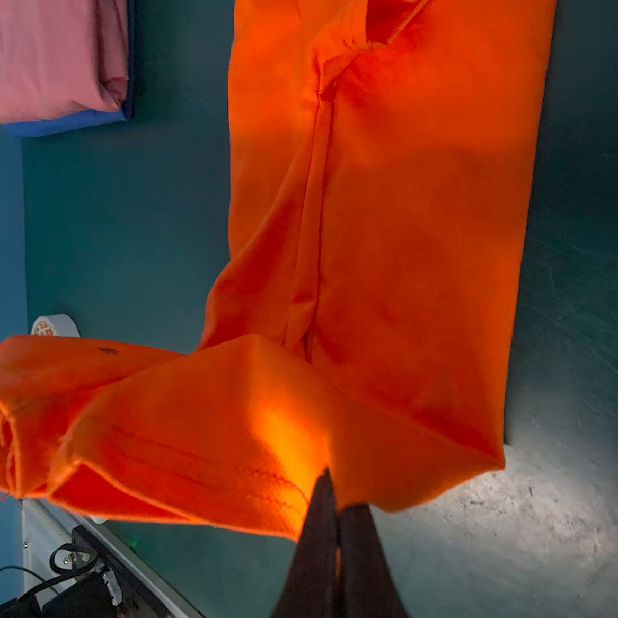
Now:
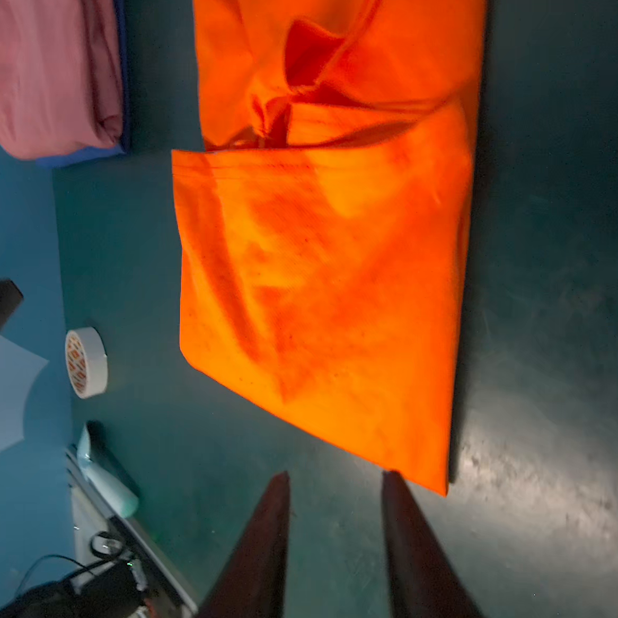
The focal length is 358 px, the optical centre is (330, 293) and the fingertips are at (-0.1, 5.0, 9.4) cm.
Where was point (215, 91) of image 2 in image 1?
[251, 51]
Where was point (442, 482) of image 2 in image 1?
[498, 444]
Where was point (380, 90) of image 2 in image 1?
[445, 55]
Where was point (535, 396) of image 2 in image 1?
[601, 346]
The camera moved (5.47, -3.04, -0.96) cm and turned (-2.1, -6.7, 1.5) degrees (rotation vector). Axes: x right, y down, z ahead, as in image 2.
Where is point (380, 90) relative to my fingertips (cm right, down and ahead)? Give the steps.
In image 1: (445, 55)
Lens distortion: small
Without the rotation = (445, 55) rotated by (2.1, 6.7, -1.5) degrees = (490, 20)
Disparity in x = 490 - 380 = 110 px
Pixels from centre = 490 - 330 = 160 px
Depth = (focal length * move right - pixels from centre * move ahead) / disparity = (358 * 5.47 - 160 * (-0.96)) / 110 = (1958.26 - (-153.6)) / 110 = 2111.86 / 110 = 19.2 cm
Right of the camera ~ 2.6 cm
Down from the camera ~ -10.2 cm
From the fingertips = (right, down, depth) - fingertips = (2.6, -10.2, 19.2) - (-0.1, 5.0, 9.4) = (2.7, -15.2, 9.8) cm
Between the fingers? no
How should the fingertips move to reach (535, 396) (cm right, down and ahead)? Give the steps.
In image 1: (601, 346)
Lens distortion: small
Without the rotation = (601, 346) rotated by (2.1, 6.7, -1.5) degrees = (673, 329)
Disparity in x = 673 - 535 = 138 px
Pixels from centre = 673 - 330 = 343 px
Depth = (focal length * move right - pixels from centre * move ahead) / disparity = (358 * 5.47 - 343 * (-0.96)) / 138 = (1958.26 - (-329.28)) / 138 = 2287.54 / 138 = 16.6 cm
Right of the camera ~ 9.5 cm
Down from the camera ~ 4.5 cm
From the fingertips = (right, down, depth) - fingertips = (9.5, 4.5, 16.6) - (-0.1, 5.0, 9.4) = (9.6, -0.5, 7.2) cm
Between the fingers? no
